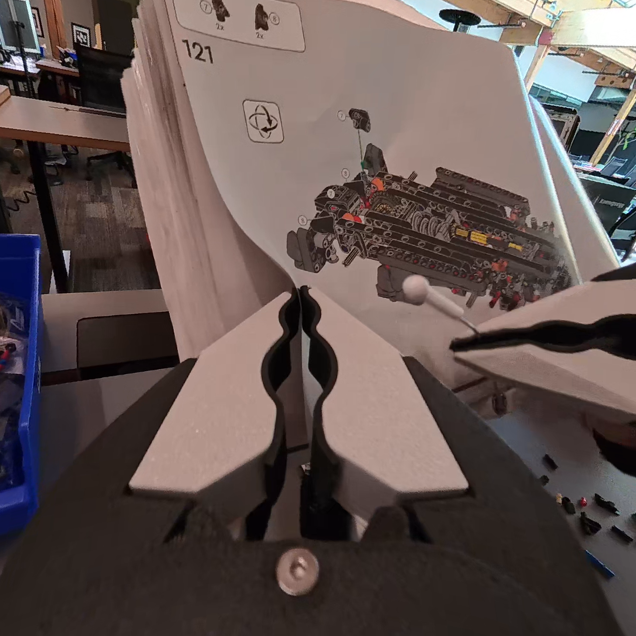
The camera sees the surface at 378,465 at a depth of 0.07m.
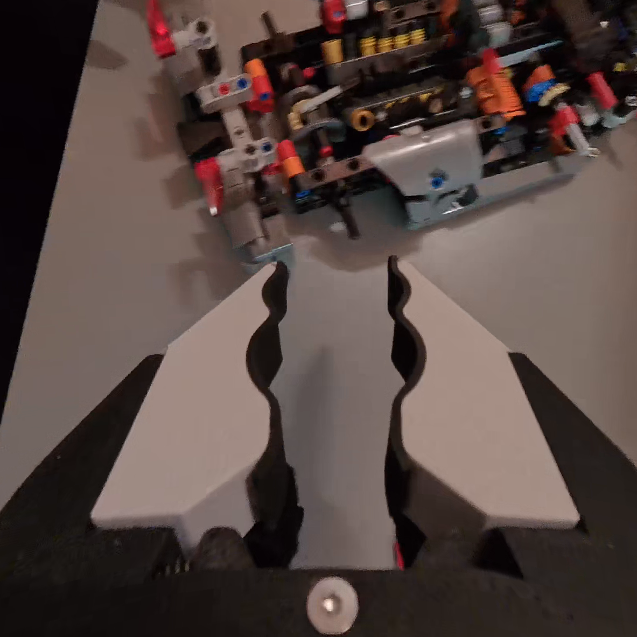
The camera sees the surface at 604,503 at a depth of 0.06m.
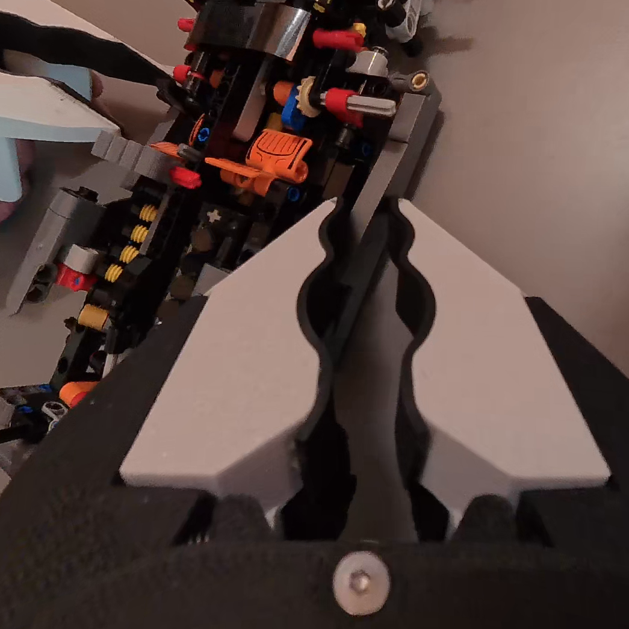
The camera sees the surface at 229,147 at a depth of 0.16m.
